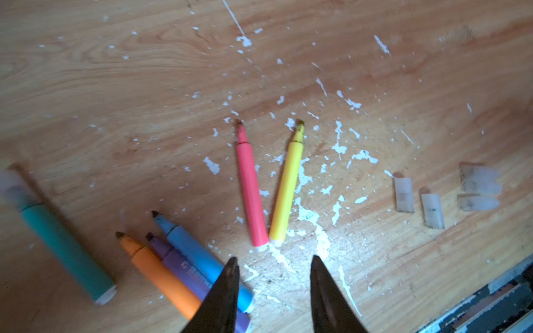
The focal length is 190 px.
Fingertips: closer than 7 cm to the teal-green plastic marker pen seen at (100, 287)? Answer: No
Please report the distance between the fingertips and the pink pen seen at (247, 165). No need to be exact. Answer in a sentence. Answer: The gap between the jaw tips and the pink pen seen at (247, 165) is about 4 in.
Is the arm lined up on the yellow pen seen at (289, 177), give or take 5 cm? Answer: Yes
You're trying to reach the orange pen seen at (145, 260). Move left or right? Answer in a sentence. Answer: In the photo, the orange pen seen at (145, 260) is found to the left of the gripper.
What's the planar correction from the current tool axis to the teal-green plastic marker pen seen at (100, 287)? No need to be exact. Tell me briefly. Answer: The gripper should go 6 in left and 3 in down.
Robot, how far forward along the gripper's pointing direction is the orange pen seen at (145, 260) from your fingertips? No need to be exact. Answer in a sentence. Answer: Along the tool axis, the orange pen seen at (145, 260) sits beyond the tool tip by 2 in.
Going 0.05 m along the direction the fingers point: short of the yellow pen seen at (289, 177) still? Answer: Yes
